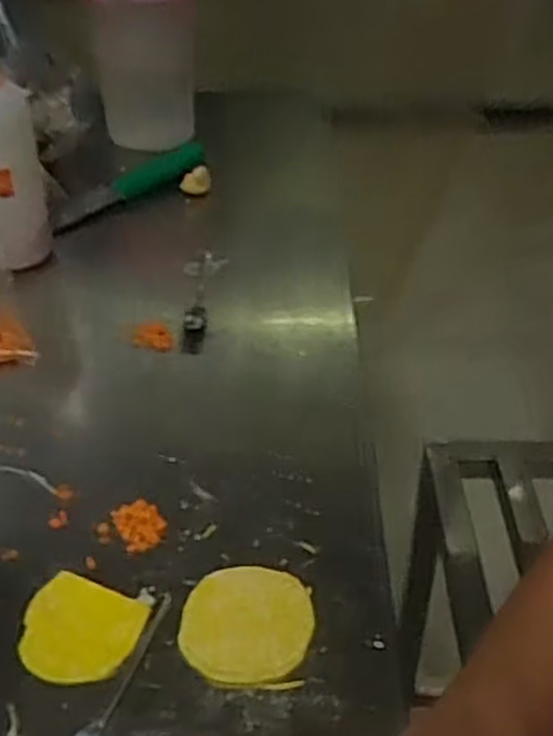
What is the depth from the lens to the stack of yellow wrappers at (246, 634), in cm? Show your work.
Edges: (178, 627), (315, 626)
True size across the view ≈ 7.5 cm
Size in the image = √((315 − 178)² + (627 − 626)²) = 137 px
Focal length ≈ 860 px
Distance = focal length × true size ÷ size in the image = 860 × 7.5 ÷ 137 = 47.1 cm
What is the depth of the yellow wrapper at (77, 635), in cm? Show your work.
Edges: (23, 616), (133, 650)
True size across the view ≈ 6.2 cm
Size in the image = √((133 − 23)² + (650 − 616)²) = 115 px
Distance = focal length × true size ÷ size in the image = 860 × 6.2 ÷ 115 = 46.4 cm
